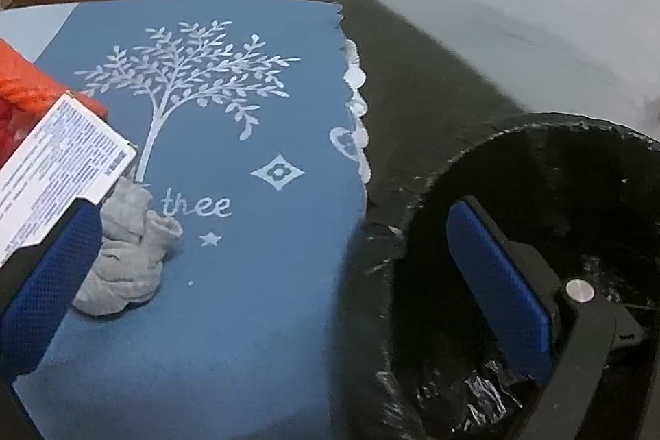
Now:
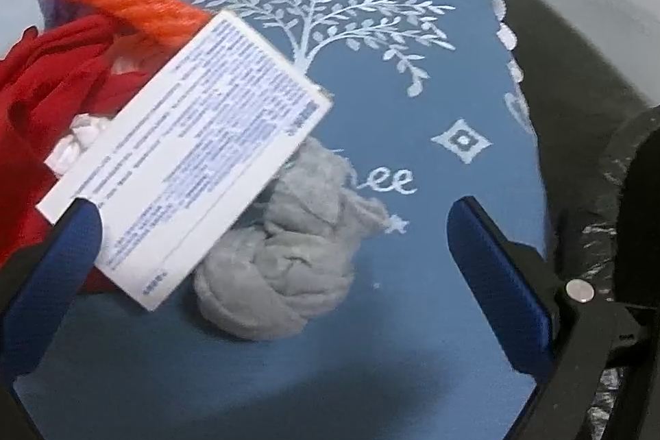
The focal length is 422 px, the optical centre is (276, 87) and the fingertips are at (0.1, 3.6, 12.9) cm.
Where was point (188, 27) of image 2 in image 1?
[48, 107]
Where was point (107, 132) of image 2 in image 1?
out of view
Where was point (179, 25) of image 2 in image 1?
[45, 105]
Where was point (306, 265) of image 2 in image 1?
[117, 260]
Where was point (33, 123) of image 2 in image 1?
out of view
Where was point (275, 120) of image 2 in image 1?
[97, 165]
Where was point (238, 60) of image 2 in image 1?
[72, 128]
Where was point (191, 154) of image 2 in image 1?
[46, 191]
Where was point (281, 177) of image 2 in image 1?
[103, 203]
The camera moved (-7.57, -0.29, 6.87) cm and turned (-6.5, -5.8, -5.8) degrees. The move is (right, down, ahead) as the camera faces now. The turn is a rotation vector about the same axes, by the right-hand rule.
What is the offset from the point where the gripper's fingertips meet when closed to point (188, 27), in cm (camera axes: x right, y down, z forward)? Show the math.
Match in image 1: (48, 107)
Lens distortion: too large to triangulate
Depth by eye ≈ 17.3 cm
Right of the camera = (x − centre x) × depth / focal length = (188 − 276) × 17.3 / 422 = -3.6 cm
Down from the camera = (y − centre y) × depth / focal length = (27 − 87) × 17.3 / 422 = -2.5 cm
Offset = (right, down, depth) − fingertips = (-3.6, -2.5, 17.3) − (0.1, 3.6, 12.9) = (-3.7, -6.1, 4.4) cm
If I closed now, would that point be between the fingertips? no
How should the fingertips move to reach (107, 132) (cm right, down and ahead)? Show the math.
Match in image 1: out of view, so can't triangulate
Depth by eye ≈ 13.6 cm
Right of the camera ≈ -5.8 cm
Down from the camera ≈ 1.6 cm
Offset = (right, down, depth) − fingertips = (-5.8, 1.6, 13.6) − (0.1, 3.6, 12.9) = (-5.9, -2.0, 0.7) cm
If I closed now, would that point be between the fingertips? no
